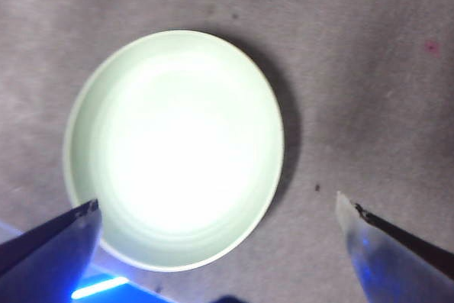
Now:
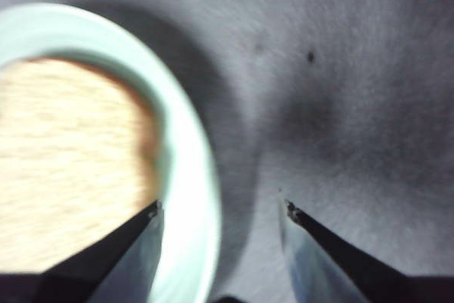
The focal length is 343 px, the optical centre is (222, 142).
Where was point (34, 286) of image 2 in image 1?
on the gripper
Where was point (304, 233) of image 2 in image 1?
on the gripper
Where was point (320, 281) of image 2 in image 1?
on the gripper
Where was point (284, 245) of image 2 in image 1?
on the gripper
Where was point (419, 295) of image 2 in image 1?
on the gripper
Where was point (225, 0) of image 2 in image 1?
out of view
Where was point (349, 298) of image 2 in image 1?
on the gripper
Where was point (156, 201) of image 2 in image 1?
on the gripper
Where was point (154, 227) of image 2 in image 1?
on the gripper
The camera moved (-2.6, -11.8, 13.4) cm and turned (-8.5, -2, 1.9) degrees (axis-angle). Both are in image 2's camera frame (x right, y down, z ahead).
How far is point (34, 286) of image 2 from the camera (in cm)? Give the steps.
Same point in image 1: it moves with the camera, so can't triangulate
Estimated depth: about 5.5 cm
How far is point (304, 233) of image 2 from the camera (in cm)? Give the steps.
Same point in image 1: it moves with the camera, so can't triangulate
Estimated depth: about 10.3 cm
